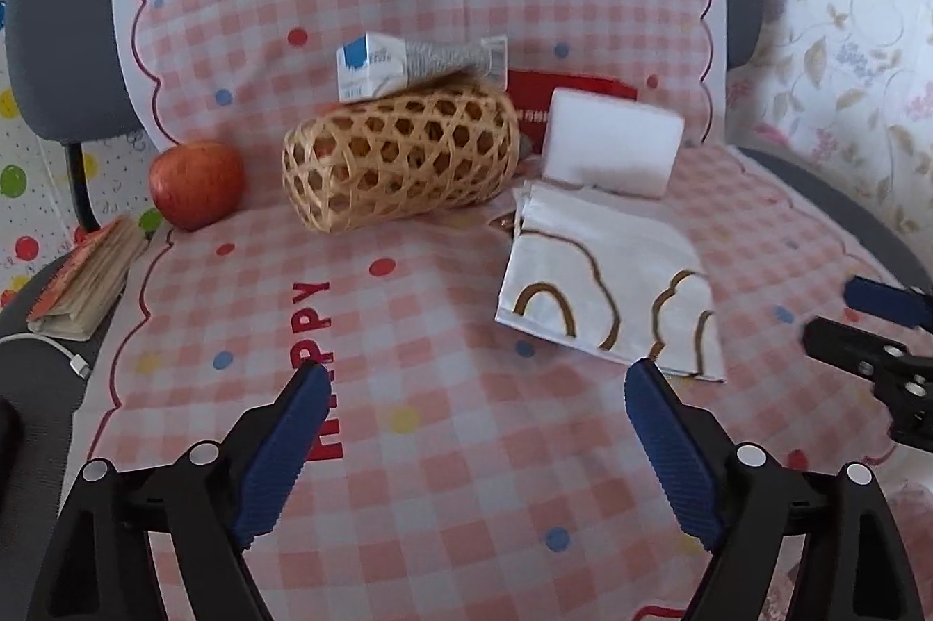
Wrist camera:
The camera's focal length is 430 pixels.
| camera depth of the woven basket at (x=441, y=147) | 9.3 inches |
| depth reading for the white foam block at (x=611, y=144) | 11.7 inches |
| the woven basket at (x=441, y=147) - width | 2.8 inches |
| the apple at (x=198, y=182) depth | 10.4 inches |
